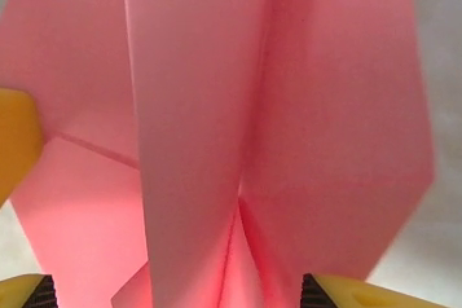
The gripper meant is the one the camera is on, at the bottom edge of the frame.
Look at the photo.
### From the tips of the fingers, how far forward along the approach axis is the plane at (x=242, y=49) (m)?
Roughly 0.055 m.

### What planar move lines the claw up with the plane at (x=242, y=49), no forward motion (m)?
0.017 m right, 0.029 m up.

